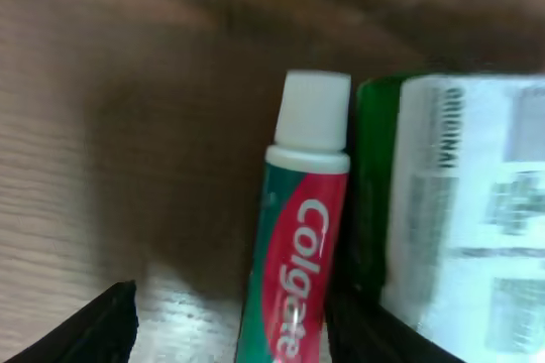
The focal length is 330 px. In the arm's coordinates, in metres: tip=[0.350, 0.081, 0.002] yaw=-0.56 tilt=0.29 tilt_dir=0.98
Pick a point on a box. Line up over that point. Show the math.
Box: at (465, 202)
Where the gripper would land: (221, 278)
Error right in the picture ≈ 0.056 m
Error up in the picture ≈ 0.033 m
Picture right, in the arm's axes = (cos(yaw), sin(yaw)) = (cos(-0.56), sin(-0.56)) = (0.847, -0.531)
Picture up, in the arm's axes = (-sin(yaw), cos(yaw)) = (0.531, 0.847)
Move = error right · picture right + error up · picture up = 0.056 · (0.847, -0.531) + 0.033 · (0.531, 0.847) = (0.065, -0.002) m
New position = tip + move = (0.350, 0.081) + (0.065, -0.002) = (0.415, 0.079) m
Distance to move = √(0.065² + (-0.002)²) = 0.065 m
Already lined up (within 0.02 m)? 0.065 ≥ 0.02, so no
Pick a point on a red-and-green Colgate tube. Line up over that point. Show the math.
Red-and-green Colgate tube: at (299, 252)
Where the gripper would land: (221, 278)
Error right in the picture ≈ 0.019 m
Error up in the picture ≈ 0.018 m
Picture right, in the arm's axes = (cos(yaw), sin(yaw)) = (cos(-0.56), sin(-0.56)) = (0.847, -0.531)
Picture up, in the arm's axes = (-sin(yaw), cos(yaw)) = (0.531, 0.847)
Move = error right · picture right + error up · picture up = 0.019 · (0.847, -0.531) + 0.018 · (0.531, 0.847) = (0.026, 0.005) m
New position = tip + move = (0.350, 0.081) + (0.026, 0.005) = (0.376, 0.086) m
Distance to move = √(0.026² + 0.005²) = 0.026 m
Already lined up (within 0.02 m)? 0.026 ≥ 0.02, so no
